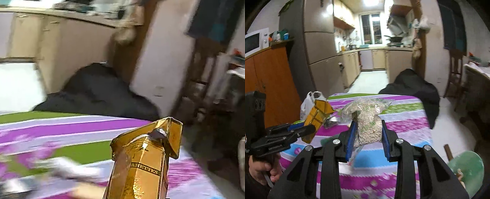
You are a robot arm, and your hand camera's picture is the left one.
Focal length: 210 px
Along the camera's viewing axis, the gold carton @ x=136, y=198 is 0.102 m out.
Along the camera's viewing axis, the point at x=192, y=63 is 1.815 m out.
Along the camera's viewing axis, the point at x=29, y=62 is 2.853 m out.
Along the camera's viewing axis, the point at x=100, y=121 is 0.555 m out.
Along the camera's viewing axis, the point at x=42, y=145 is 0.391 m out.
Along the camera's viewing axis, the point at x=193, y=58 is 1.802 m out.
